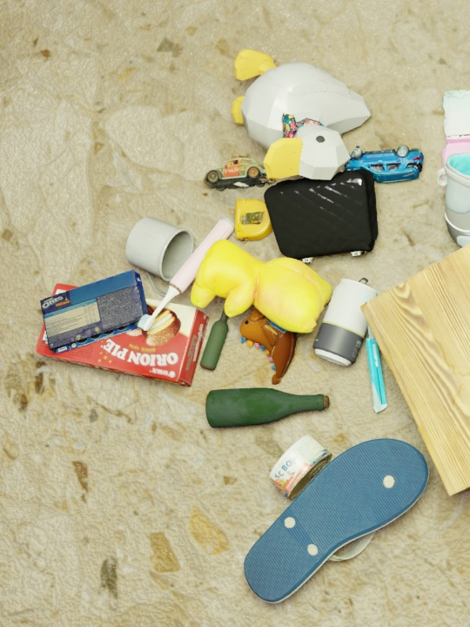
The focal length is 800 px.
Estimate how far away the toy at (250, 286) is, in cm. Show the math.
Edges: (198, 269), (326, 305)
Real span ≈ 18.9 cm
Span in the image = √((326 - 198)² + (305 - 269)²) = 133 px
Depth = focal length · real span / span in the image = 800 · 18.9 / 133 = 113.7 cm
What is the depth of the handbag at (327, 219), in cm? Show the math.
Edges: (267, 209), (376, 209)
Real span ≈ 16.2 cm
Span in the image = 376 - 267 = 109 px
Depth = focal length · real span / span in the image = 800 · 16.2 / 109 = 118.9 cm
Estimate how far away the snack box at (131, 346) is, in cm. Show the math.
Edges: (41, 332), (197, 363)
Real span ≈ 23.9 cm
Span in the image = √((197 - 41)² + (363 - 332)²) = 159 px
Depth = focal length · real span / span in the image = 800 · 23.9 / 159 = 120.3 cm
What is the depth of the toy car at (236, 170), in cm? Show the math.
Edges: (203, 180), (266, 174)
Real span ≈ 9.8 cm
Span in the image = √((266 - 203)² + (180 - 174)²) = 63 px
Depth = focal length · real span / span in the image = 800 · 9.8 / 63 = 124.4 cm
